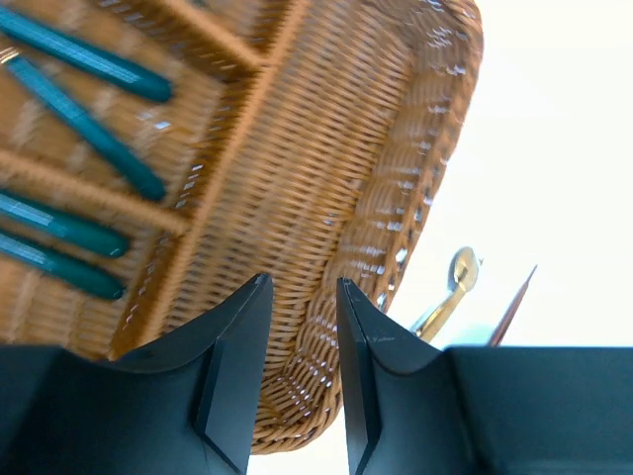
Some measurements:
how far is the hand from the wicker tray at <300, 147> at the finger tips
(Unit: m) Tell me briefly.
I estimate 0.127 metres.
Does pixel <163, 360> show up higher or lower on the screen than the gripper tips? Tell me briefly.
Pixel <163, 360> is lower in the image.
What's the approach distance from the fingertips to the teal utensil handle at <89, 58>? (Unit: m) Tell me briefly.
0.094 metres or so.
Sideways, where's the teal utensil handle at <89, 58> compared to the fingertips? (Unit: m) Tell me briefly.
0.100 metres to the left.
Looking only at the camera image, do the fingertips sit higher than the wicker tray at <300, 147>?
No.
